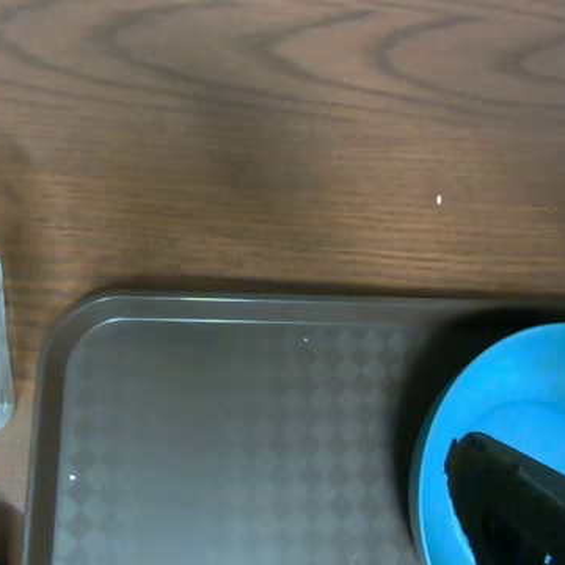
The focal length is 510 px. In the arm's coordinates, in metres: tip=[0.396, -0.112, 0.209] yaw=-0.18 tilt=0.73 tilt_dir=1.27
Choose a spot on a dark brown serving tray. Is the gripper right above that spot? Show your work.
Dark brown serving tray: at (231, 407)
Spot straight below the gripper: (165, 436)
Offset right in the image ≈ 0.039 m
Offset up in the image ≈ 0.017 m
Image right, in the arm's axes = (cos(yaw), sin(yaw)) = (cos(-0.18), sin(-0.18)) = (0.984, -0.179)
Image up, in the arm's axes = (-sin(yaw), cos(yaw)) = (0.179, 0.984)
Move = offset right × image right + offset up × image up = 0.039 × (0.984, -0.179) + 0.017 × (0.179, 0.984) = (0.041, 0.010) m
Goal = tip + move = (0.396, -0.112) + (0.041, 0.010) = (0.437, -0.102) m
Length of the move = √(0.041² + 0.010²) = 0.042 m
Lined up (within 0.02 m)? 0.042 ≥ 0.02, so no
